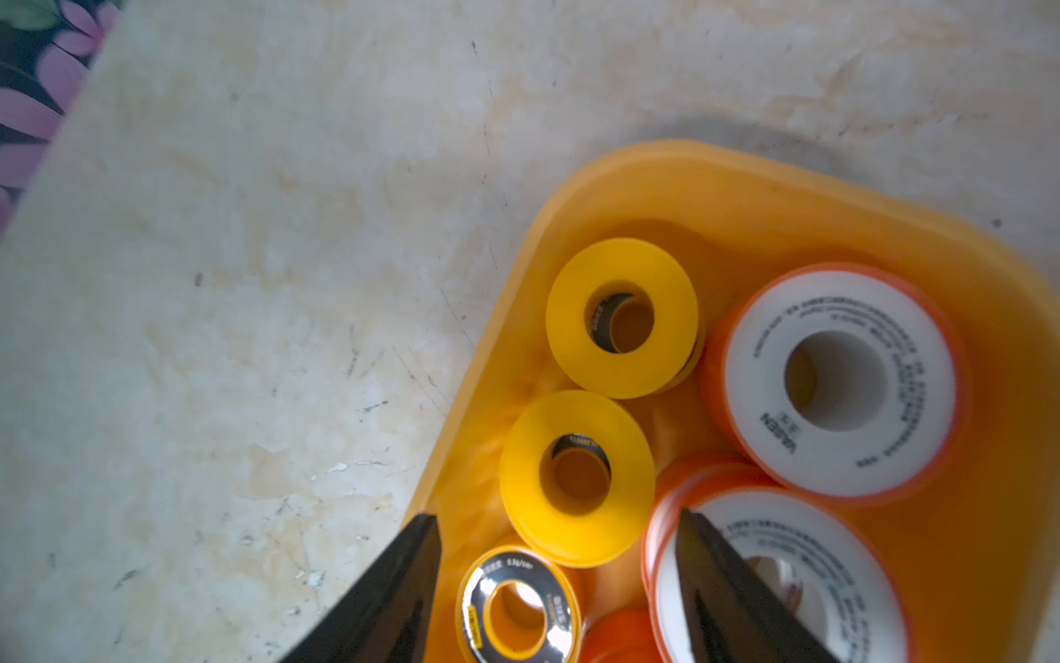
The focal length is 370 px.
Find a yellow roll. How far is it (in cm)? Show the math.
Location: (576, 445)
Endpoints: (499, 479), (653, 479)
Apparent span = 653 − 499 = 154 px
Actual span ≈ 5.5 cm
Distance = focal length × actual span / apparent span = 370 × 5.5 / 154 = 13.2 cm
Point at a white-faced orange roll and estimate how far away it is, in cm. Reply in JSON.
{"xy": [833, 383], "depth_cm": 14.6}
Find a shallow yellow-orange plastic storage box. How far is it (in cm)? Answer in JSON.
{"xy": [745, 217], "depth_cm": 13.7}
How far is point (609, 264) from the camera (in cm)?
14.2
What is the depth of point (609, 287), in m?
0.146
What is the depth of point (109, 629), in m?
0.224
